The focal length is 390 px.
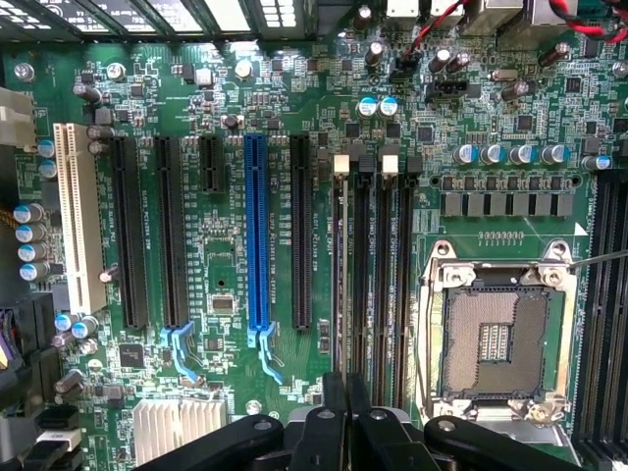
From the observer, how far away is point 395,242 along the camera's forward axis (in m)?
0.18

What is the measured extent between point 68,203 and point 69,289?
4.0cm

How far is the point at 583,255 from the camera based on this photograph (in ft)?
0.61

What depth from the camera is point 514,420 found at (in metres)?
0.19

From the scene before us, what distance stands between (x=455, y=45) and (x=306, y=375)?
0.17 metres

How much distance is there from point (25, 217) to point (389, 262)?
0.17 metres

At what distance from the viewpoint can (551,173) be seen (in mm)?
180

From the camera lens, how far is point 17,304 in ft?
0.56

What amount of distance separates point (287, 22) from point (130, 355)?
17.3 cm

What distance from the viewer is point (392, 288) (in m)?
0.19

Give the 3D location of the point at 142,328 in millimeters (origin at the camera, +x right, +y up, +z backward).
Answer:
(-86, -45, -194)

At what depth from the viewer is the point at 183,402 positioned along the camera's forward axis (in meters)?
0.20

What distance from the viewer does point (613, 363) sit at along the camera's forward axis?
19.2 cm

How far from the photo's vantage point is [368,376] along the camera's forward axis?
0.19 m

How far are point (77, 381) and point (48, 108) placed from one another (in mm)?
135

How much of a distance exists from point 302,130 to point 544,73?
0.11 m

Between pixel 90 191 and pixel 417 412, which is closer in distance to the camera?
pixel 90 191

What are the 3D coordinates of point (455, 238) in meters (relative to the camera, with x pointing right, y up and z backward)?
(0.069, 0.001, -0.185)

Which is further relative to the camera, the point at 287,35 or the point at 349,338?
the point at 349,338

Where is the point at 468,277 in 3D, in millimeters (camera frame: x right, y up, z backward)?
(75, -18, -186)
